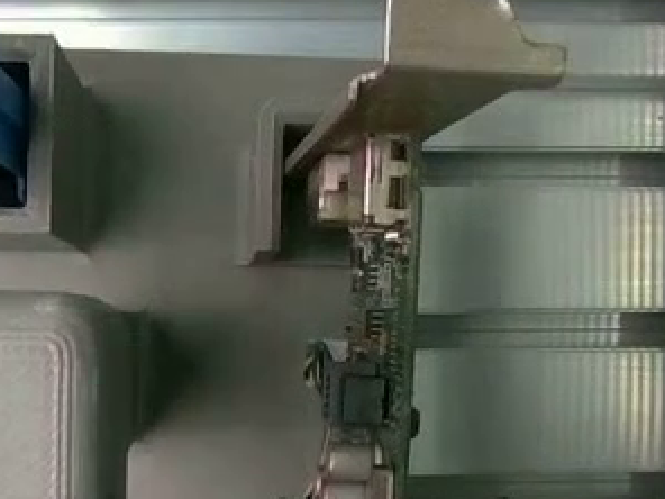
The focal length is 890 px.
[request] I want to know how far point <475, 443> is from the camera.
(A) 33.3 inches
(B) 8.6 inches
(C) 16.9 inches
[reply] B
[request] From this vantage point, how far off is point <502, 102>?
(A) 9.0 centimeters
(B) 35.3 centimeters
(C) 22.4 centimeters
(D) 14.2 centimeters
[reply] C
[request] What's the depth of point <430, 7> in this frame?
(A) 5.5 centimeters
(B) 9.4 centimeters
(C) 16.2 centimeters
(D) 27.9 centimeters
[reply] B
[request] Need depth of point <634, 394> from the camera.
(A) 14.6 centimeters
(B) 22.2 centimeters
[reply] B
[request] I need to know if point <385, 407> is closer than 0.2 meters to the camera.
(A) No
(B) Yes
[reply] B
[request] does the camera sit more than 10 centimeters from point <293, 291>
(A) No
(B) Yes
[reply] B
